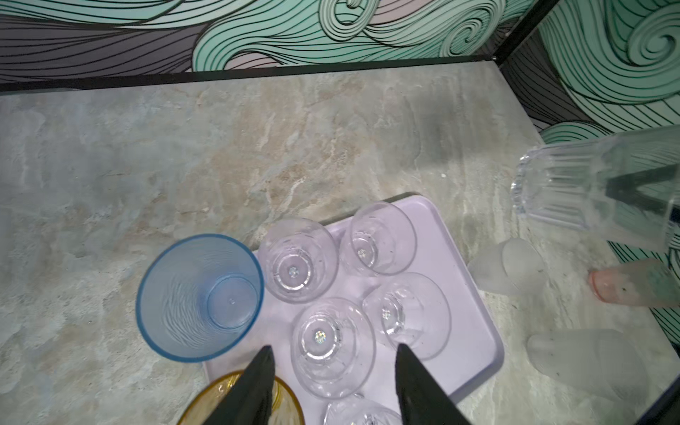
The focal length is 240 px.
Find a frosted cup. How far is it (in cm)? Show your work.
Location: (589, 359)
Opposite edges: (580, 388), (599, 329)
Size in the image = √((599 - 580)² + (388 - 329)²) = 62 px
True size ≈ 7.4 cm
Distance from the camera = focal length · true size / size in the image = 240 · 7.4 / 62 = 28.6 cm
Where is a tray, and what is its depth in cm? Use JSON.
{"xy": [468, 360], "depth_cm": 34.5}
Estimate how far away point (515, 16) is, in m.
0.58
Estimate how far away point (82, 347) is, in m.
0.26
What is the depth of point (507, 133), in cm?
53.6
